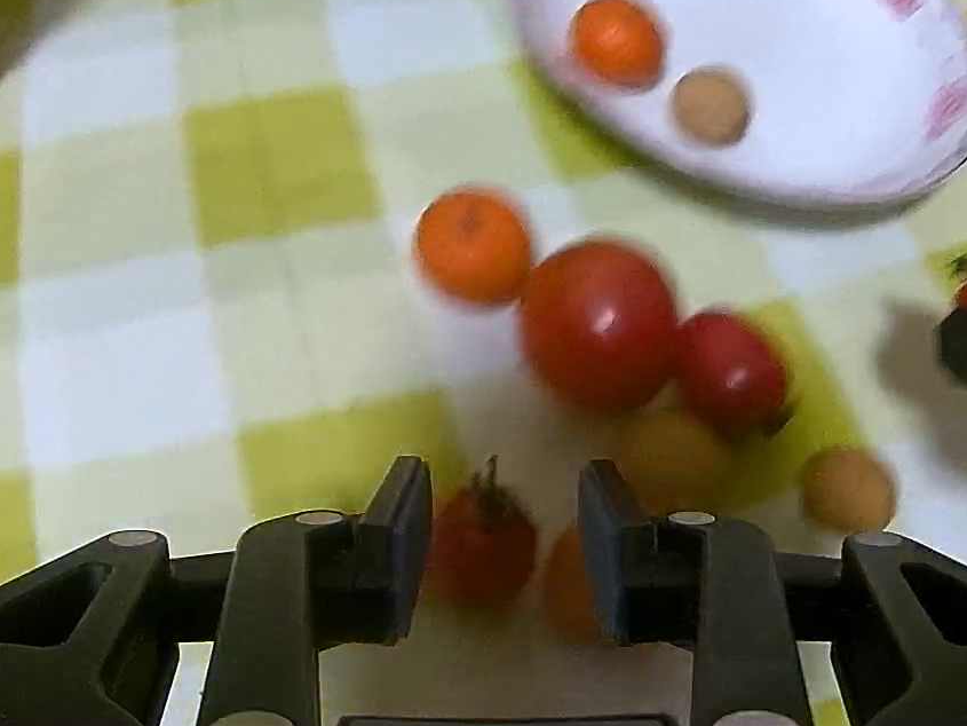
estimated width of the large red tomato at pixel <597, 312>: 38 mm
depth of the large red tomato at pixel <597, 312>: 199 mm
